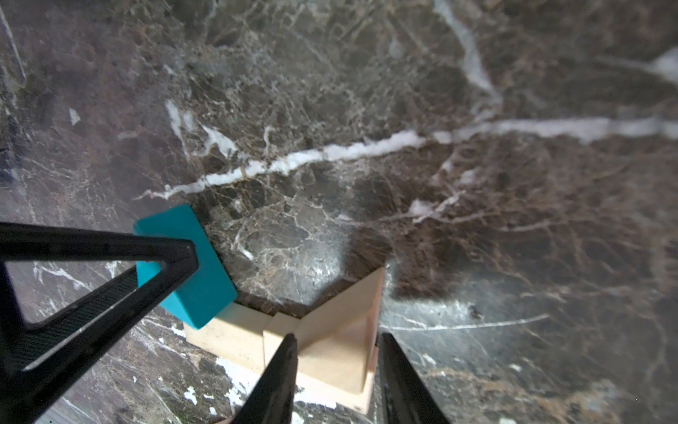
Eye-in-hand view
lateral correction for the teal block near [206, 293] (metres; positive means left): +0.072
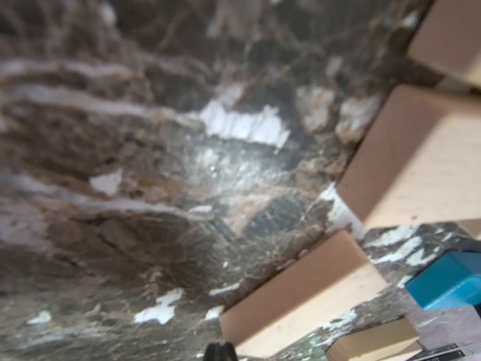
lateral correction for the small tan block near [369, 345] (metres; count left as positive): -0.102
